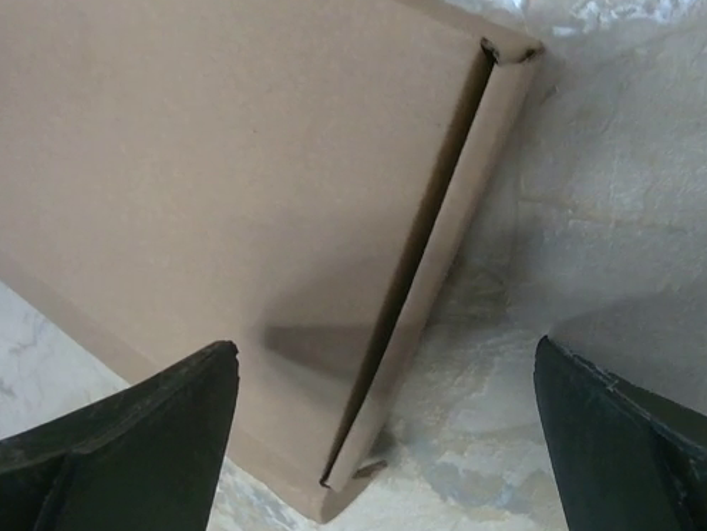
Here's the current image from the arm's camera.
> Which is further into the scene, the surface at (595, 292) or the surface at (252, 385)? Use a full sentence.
Between the surface at (595, 292) and the surface at (252, 385), the more distant from the lens is the surface at (252, 385).
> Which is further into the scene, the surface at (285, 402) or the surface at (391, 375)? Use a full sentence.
Between the surface at (285, 402) and the surface at (391, 375), the more distant from the lens is the surface at (285, 402).
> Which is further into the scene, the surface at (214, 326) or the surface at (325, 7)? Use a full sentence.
Between the surface at (214, 326) and the surface at (325, 7), the more distant from the lens is the surface at (214, 326).
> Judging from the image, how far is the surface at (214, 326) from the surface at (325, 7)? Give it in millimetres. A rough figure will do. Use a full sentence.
The distance separating the surface at (214, 326) and the surface at (325, 7) is roughly 96 mm.
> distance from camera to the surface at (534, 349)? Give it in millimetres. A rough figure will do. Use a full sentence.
The surface at (534, 349) lies at roughly 149 mm from the camera.
